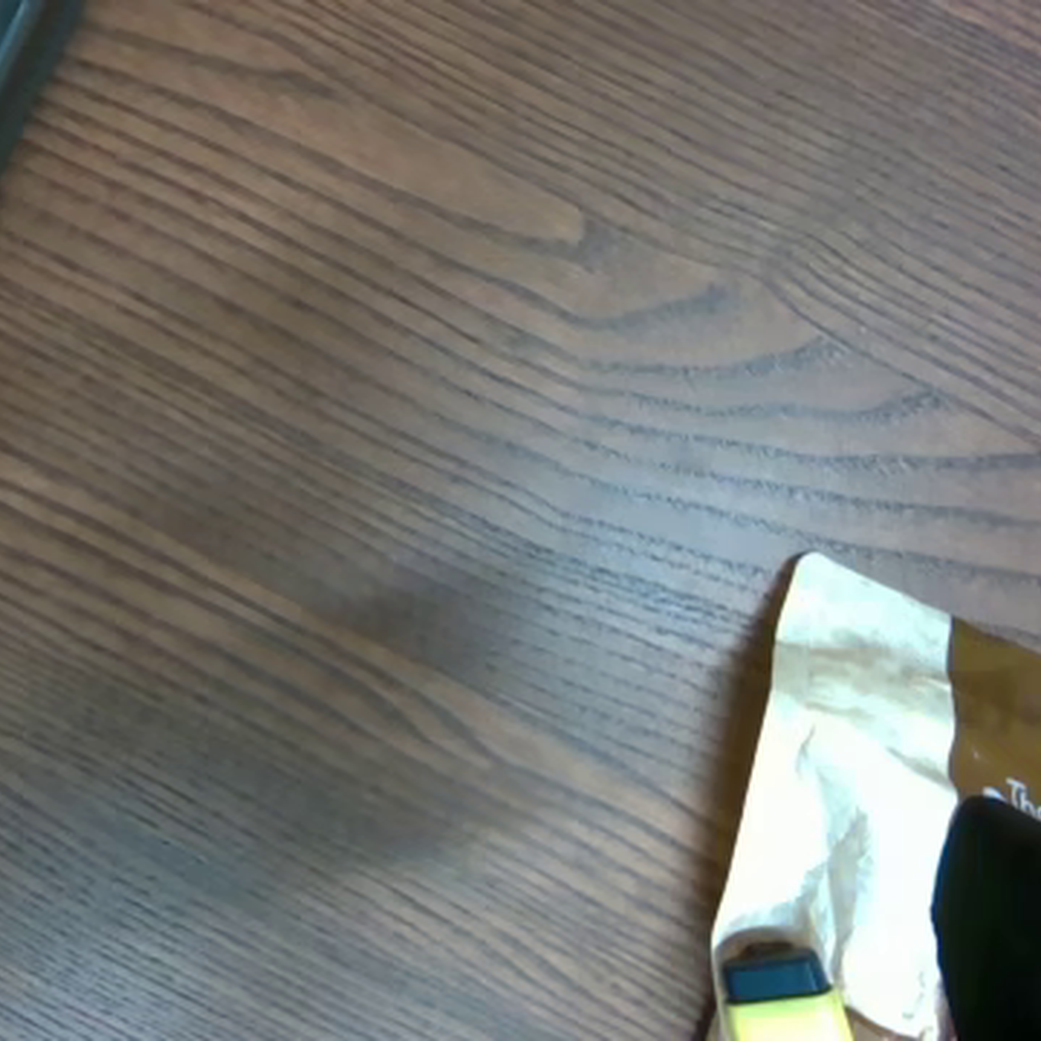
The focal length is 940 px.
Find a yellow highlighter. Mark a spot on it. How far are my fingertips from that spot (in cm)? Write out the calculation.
Where the fingertips would meet: at (388, 855), depth ≈ 9.5 cm
Yellow highlighter: at (770, 996), depth ≈ 21.0 cm
Forward = object depth - fingertip depth = 21.0 - 9.5 = 11.5 cm
Right of the fingertips ≈ 8.5 cm
Down from the fingertips ≈ 7.3 cm
Total distance = √(forward² + right² + down²) = √(11.5² + 8.5² + 7.3²) = 16.1 cm
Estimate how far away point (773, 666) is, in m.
0.24
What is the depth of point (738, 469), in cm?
24.0
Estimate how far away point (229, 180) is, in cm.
23.9
